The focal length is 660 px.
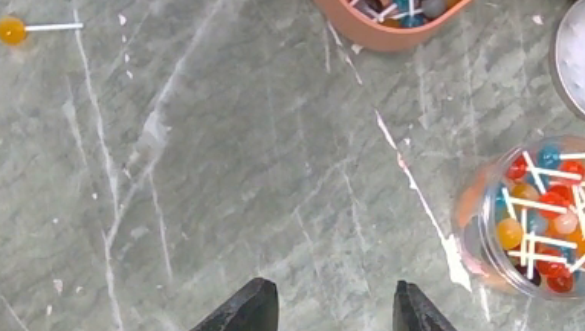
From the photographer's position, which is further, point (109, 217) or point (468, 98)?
point (468, 98)

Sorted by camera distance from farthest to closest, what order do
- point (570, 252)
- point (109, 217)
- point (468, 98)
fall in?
point (468, 98), point (109, 217), point (570, 252)

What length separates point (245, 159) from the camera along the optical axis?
36.4 cm

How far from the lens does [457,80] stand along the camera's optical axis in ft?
1.249

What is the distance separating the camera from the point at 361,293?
35.9cm

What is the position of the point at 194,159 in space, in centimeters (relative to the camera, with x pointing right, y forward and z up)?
(-5.1, 36.2, 0.3)

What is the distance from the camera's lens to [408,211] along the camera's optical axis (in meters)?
0.367

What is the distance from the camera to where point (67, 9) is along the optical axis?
1.208ft

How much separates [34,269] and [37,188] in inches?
1.64

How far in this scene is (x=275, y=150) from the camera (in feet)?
1.203

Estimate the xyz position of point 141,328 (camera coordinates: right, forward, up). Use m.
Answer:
(-0.078, 0.347, -0.086)

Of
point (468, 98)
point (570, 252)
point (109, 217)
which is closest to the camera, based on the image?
point (570, 252)

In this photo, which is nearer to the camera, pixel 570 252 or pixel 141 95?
pixel 570 252

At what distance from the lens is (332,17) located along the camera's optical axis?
1.194 ft

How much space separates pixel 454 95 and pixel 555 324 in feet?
0.479

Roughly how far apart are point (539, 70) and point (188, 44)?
0.204 metres

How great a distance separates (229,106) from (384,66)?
9.0 centimetres

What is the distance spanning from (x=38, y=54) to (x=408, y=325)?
30.8 cm

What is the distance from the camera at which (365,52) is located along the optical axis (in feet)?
1.243

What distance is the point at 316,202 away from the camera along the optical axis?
1.195ft

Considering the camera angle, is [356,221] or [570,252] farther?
[356,221]

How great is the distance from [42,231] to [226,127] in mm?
109

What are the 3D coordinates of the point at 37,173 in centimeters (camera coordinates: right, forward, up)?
(-13.0, 35.5, -0.5)
